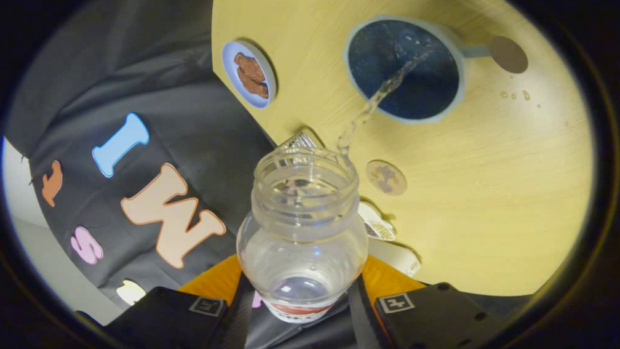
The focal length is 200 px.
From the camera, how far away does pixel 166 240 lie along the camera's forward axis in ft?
1.91

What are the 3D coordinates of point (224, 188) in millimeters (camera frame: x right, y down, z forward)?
(-308, 59, 679)

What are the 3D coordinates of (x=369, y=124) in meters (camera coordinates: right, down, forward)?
(0.094, -0.091, 0.301)

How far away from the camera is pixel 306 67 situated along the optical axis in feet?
0.98

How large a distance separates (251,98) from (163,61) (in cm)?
61.8

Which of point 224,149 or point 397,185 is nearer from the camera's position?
point 397,185

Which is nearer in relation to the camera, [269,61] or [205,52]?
[269,61]

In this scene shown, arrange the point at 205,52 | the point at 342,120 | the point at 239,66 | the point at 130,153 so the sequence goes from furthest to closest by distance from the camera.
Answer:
the point at 205,52 → the point at 130,153 → the point at 239,66 → the point at 342,120

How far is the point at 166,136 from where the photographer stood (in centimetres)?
61.5

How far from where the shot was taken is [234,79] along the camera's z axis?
0.48m

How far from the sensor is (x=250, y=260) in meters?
0.09

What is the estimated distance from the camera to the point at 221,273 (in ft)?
0.33

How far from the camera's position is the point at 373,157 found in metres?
0.35

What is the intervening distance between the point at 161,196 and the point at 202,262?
327 millimetres

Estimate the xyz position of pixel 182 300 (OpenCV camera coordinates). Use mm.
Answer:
(-59, 68, 62)

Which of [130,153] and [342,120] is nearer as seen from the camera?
[342,120]

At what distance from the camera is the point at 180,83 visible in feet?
2.06

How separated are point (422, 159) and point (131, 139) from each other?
937mm

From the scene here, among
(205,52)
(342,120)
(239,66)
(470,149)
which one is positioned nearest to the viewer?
(470,149)

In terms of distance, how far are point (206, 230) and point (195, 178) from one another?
22.1 cm

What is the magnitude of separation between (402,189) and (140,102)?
981 mm

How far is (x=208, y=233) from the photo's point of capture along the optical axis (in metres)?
0.64

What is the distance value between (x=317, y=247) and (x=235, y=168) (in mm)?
673
